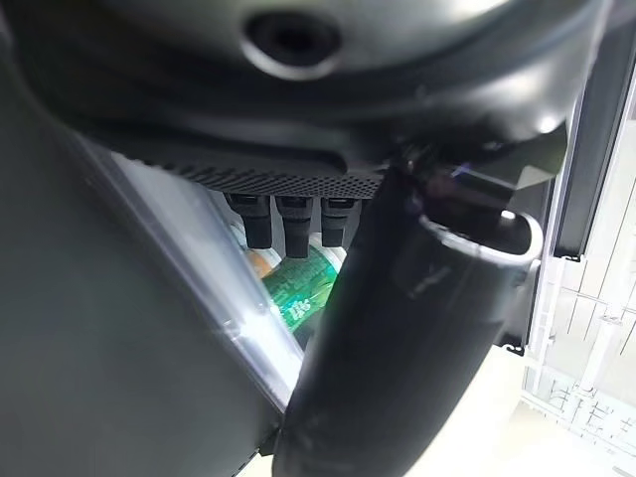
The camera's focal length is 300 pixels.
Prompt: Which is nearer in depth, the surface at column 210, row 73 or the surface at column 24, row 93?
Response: the surface at column 210, row 73

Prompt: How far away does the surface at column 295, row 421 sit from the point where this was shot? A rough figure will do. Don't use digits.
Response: nine centimetres

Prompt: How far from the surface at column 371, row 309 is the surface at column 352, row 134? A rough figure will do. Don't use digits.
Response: four centimetres

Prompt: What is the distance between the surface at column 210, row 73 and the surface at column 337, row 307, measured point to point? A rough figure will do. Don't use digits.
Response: five centimetres

